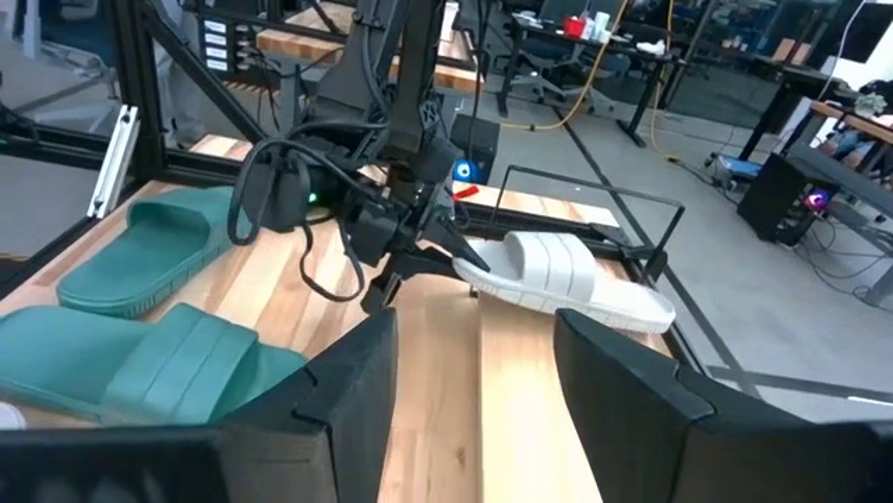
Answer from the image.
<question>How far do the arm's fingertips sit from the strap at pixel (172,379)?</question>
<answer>around 32.5 centimeters</answer>
